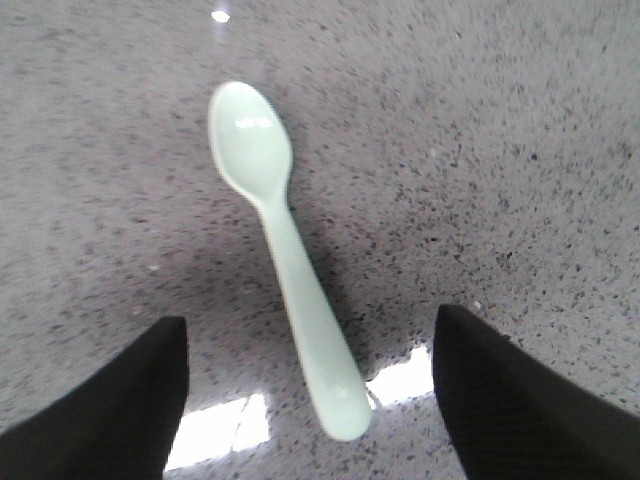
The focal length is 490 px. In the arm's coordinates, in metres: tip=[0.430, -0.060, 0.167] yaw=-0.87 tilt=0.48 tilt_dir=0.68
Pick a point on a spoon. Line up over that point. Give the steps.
Spoon: at (285, 256)
Spot straight below the gripper: (301, 310)
Gap right in the picture: about -0.008 m
Gap up in the picture: about 0.023 m
Picture right, in the arm's axes = (cos(yaw), sin(yaw)) = (cos(-0.87), sin(-0.87)) = (0.645, -0.764)
Picture up, in the arm's axes = (-sin(yaw), cos(yaw)) = (0.764, 0.645)
Move = gap right * picture right + gap up * picture up = -0.008 * (0.645, -0.764) + 0.023 * (0.764, 0.645) = (0.012, 0.021) m
Goal = tip + move = (0.430, -0.060) + (0.012, 0.021) = (0.442, -0.039) m
Distance to move = sqrt(0.012^2 + 0.021^2) = 0.024 m
Already lined up (within 0.02 m)? 0.024 >= 0.02, so no
